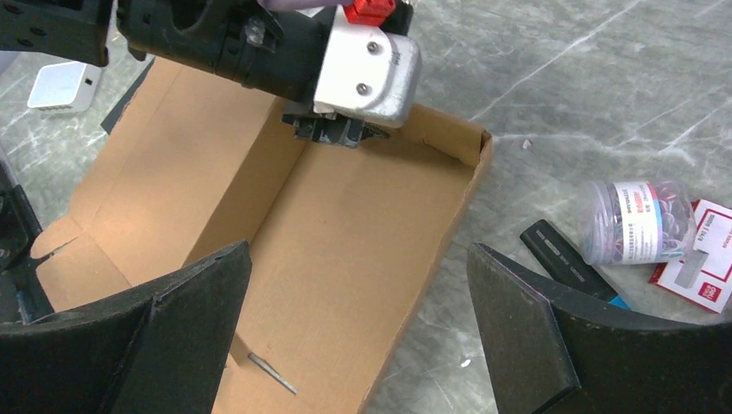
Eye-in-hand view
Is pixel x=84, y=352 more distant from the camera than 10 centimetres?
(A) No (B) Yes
A
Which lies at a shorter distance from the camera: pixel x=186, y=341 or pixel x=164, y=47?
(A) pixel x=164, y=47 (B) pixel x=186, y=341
B
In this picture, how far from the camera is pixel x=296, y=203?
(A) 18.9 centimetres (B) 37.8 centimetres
B
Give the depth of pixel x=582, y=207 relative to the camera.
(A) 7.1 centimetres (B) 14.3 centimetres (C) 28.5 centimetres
C
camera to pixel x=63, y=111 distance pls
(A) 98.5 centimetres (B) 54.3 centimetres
B
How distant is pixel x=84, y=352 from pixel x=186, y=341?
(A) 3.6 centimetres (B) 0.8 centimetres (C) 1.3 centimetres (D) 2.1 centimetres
A
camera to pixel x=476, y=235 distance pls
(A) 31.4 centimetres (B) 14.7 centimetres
A
